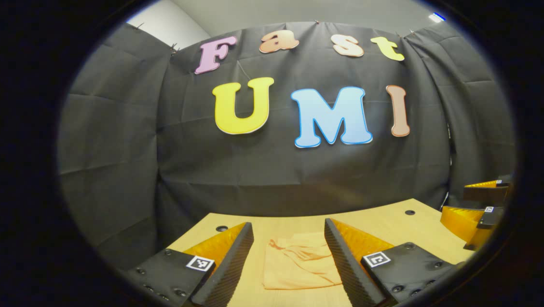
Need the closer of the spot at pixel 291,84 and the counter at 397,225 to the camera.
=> counter at 397,225
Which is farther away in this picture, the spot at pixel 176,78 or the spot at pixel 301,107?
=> spot at pixel 176,78
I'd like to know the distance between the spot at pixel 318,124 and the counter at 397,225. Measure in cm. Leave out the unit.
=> 64.5
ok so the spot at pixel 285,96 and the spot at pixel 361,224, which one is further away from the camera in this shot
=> spot at pixel 285,96
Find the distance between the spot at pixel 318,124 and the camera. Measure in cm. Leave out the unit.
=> 70.4
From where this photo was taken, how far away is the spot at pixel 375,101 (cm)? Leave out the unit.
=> 65.4
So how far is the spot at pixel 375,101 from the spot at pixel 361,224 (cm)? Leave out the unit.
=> 70.5
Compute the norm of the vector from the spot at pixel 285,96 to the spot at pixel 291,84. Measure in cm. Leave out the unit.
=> 9.7
